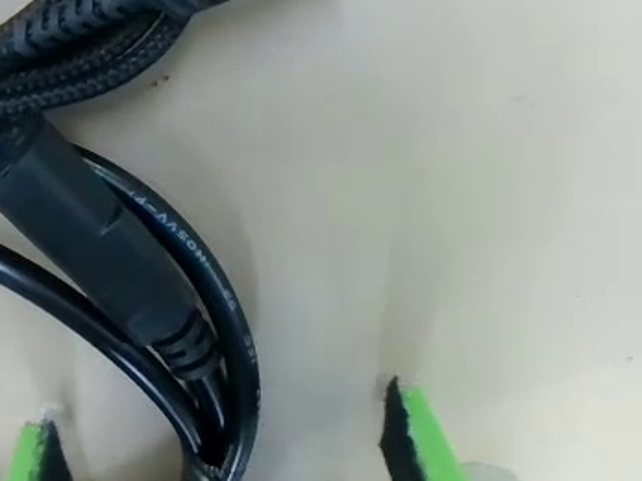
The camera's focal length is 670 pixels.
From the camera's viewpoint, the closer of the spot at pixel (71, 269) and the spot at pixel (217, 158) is the spot at pixel (71, 269).
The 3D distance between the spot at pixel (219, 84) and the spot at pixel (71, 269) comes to 2 in.
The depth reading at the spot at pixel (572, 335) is 6 in.
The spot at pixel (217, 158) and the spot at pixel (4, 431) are 3 in apart.
